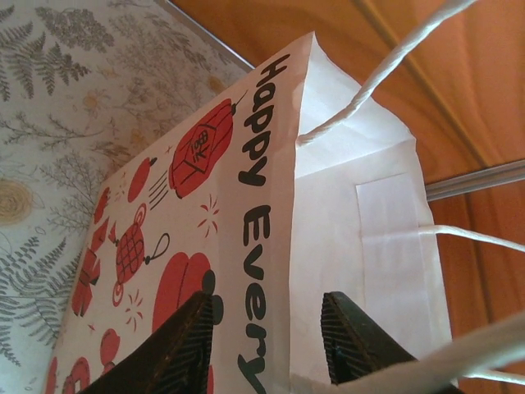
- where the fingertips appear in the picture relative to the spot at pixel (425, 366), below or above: Above.
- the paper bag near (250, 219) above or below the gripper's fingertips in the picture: Above.
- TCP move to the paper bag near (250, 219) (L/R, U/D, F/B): Left by 7 millimeters; up by 9 millimeters; forward by 35 millimeters.
